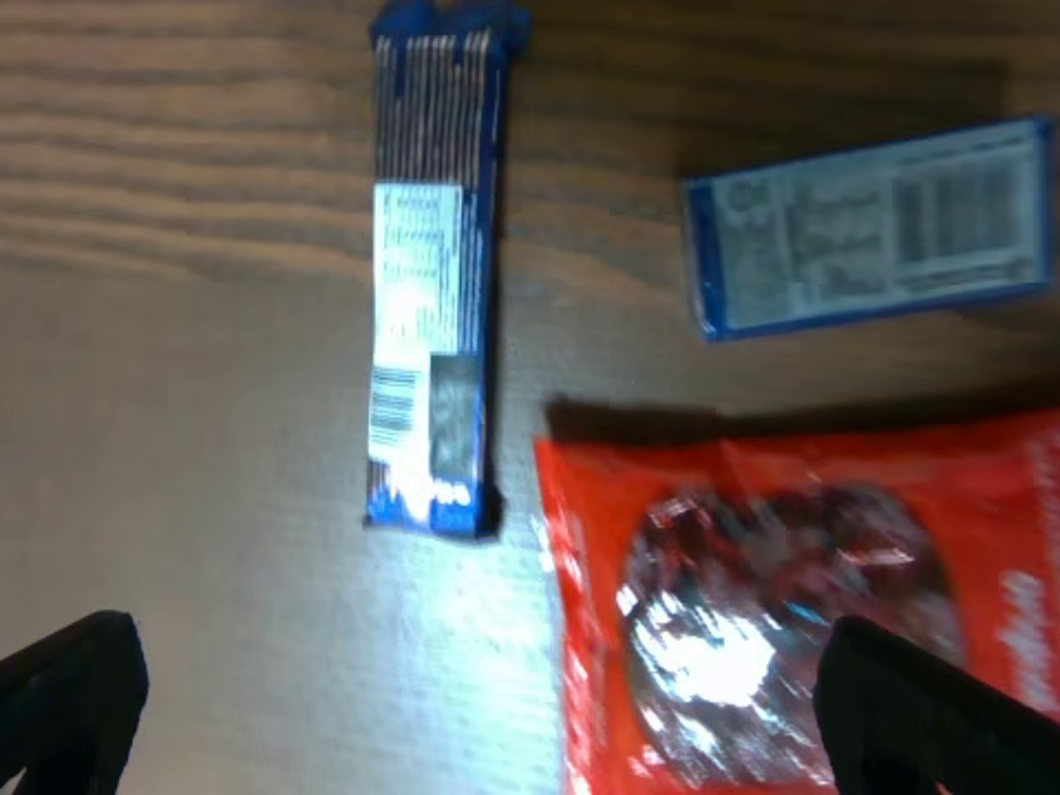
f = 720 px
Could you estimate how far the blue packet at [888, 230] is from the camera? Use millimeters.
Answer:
Roughly 159 millimeters.
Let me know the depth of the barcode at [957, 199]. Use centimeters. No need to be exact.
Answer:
Depth: 16 centimeters.
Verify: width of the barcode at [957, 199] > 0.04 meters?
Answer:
No
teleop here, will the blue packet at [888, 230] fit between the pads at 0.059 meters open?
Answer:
Yes
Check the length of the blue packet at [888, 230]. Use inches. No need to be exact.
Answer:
It's 3 inches long.
